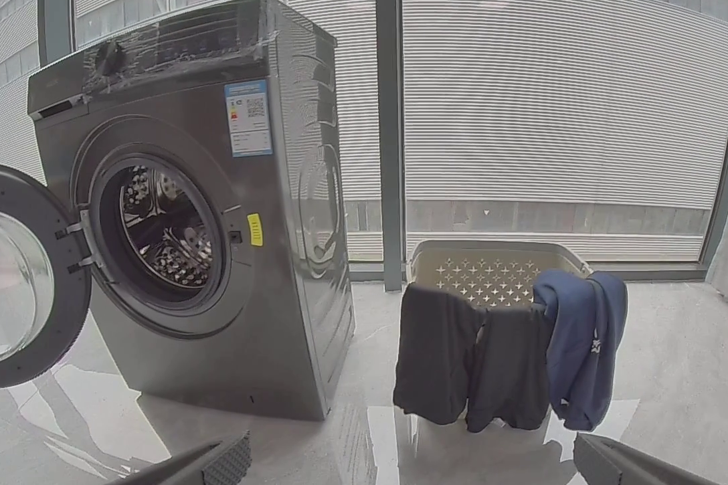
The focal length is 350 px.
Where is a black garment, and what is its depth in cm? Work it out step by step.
Pixel: (439, 325)
Endpoints: (399, 348), (472, 362)
Apparent size = sqrt((472 - 399)^2 + (362 - 348)^2) = 74 px
Physical size ≈ 13.9 cm
Depth = focal length * physical size / apparent size = 350 * 13.9 / 74 = 65.7 cm
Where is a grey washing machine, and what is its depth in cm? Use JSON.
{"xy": [185, 136], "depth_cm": 47.9}
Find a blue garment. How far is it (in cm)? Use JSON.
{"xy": [587, 311], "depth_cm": 56.4}
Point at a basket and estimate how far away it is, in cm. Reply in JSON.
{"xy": [484, 271], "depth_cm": 85.0}
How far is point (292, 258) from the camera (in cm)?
56.5
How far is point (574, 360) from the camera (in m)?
0.592
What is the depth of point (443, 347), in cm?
60.0
